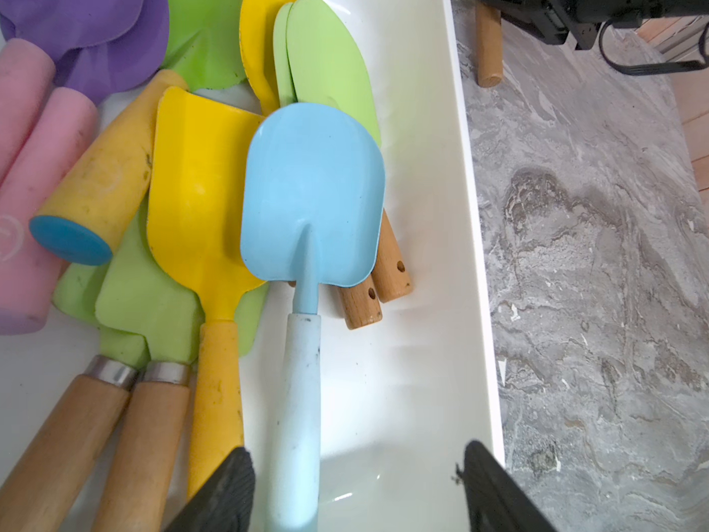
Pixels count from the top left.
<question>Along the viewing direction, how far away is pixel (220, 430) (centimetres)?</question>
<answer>14.4</answer>
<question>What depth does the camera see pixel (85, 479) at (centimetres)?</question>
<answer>13.0</answer>
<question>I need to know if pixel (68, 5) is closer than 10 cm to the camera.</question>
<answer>nope</answer>
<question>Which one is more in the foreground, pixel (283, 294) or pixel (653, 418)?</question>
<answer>pixel (283, 294)</answer>
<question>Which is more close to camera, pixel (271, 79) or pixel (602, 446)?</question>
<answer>pixel (271, 79)</answer>
